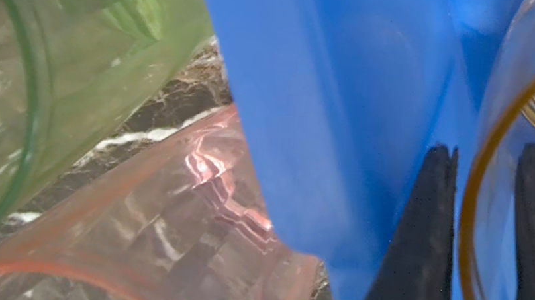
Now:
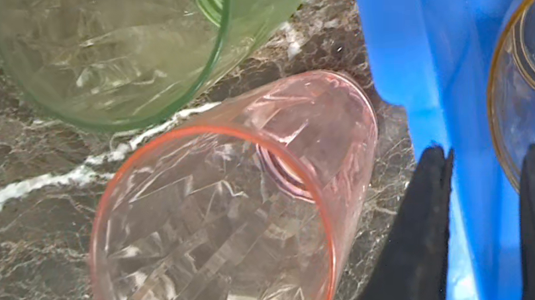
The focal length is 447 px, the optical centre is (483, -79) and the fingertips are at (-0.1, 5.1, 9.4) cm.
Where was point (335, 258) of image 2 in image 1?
out of view
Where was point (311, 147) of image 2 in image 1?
[203, 265]
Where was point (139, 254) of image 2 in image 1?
out of view
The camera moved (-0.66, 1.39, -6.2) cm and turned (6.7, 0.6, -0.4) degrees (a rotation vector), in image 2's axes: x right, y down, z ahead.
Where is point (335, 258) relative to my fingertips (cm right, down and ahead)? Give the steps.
Same point in image 1: out of view, so can't triangulate
Depth: about 14.5 cm
Right of the camera: about -4.8 cm
Down from the camera: about 10.3 cm
Offset = (right, down, depth) - fingertips = (-4.8, 10.3, 14.5) - (-0.1, 5.1, 9.4) = (-4.7, 5.2, 5.1) cm
Between the fingers? no
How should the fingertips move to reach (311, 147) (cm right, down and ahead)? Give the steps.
Same point in image 1: (203, 265)
Lens distortion: small
Without the rotation = (203, 265) rotated by (-6.7, -0.6, 0.4) degrees = (163, 358)
Disparity in y = 358 - 147 = 211 px
Pixels from centre = 358 - (-79) = 437 px
Depth = (focal length * move down - pixels from centre * move ahead) / disparity = (447 * 1.39 - 437 * (-6.2)) / 211 = (621.33 - (-2709.4)) / 211 = 3330.73 / 211 = 15.8 cm
Right of the camera: about -6.1 cm
Down from the camera: about 7.5 cm
Offset = (right, down, depth) - fingertips = (-6.1, 7.5, 15.8) - (-0.1, 5.1, 9.4) = (-6.0, 2.4, 6.4) cm
Between the fingers? no
